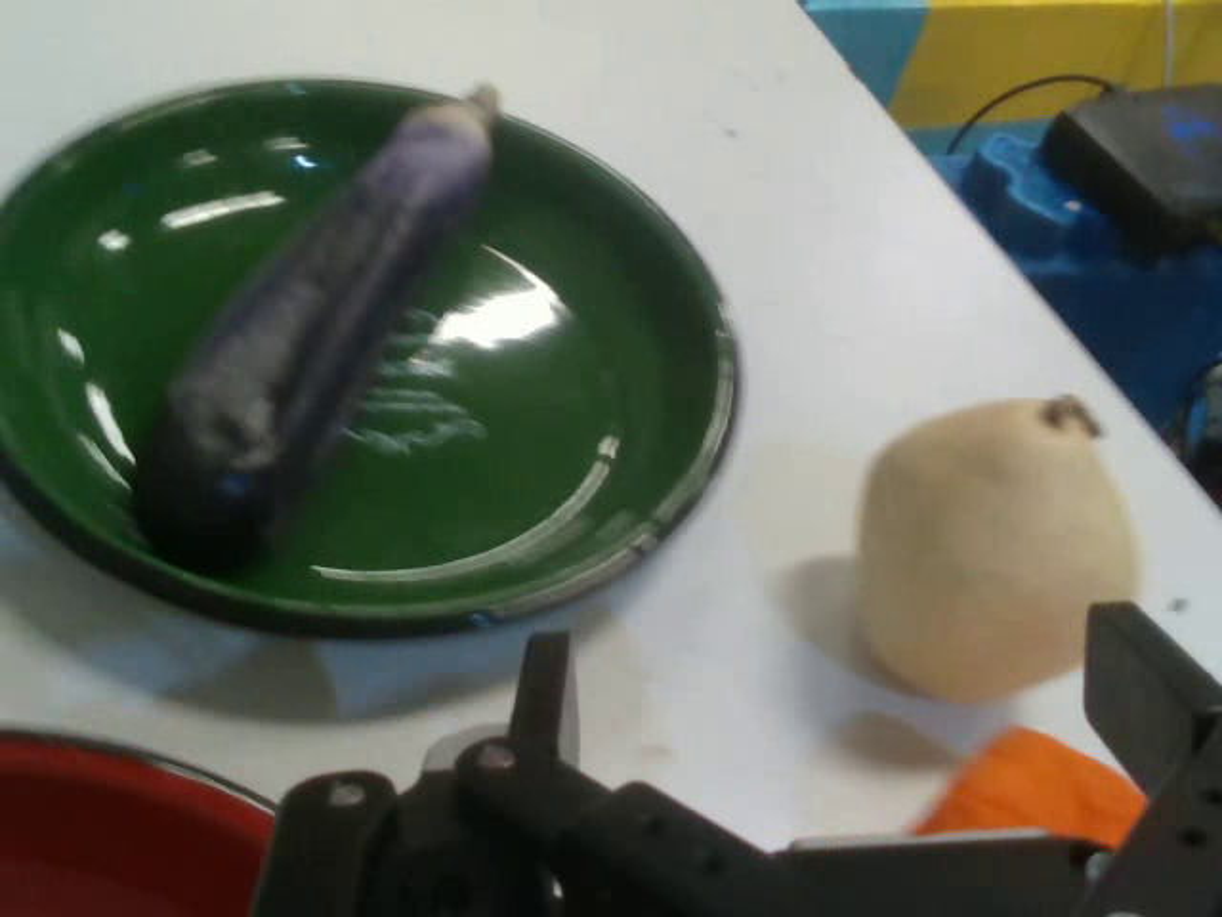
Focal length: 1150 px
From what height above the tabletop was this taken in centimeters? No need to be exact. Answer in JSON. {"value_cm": 27}
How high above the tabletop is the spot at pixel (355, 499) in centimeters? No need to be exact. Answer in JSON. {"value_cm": 0}
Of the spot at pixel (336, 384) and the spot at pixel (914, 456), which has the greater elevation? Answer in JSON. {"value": "spot at pixel (914, 456)"}
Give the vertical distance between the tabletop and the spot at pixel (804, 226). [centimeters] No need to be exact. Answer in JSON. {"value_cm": 0}
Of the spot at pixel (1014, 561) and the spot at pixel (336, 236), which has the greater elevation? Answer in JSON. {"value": "spot at pixel (1014, 561)"}
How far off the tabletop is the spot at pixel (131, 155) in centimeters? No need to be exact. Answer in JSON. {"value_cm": 2}
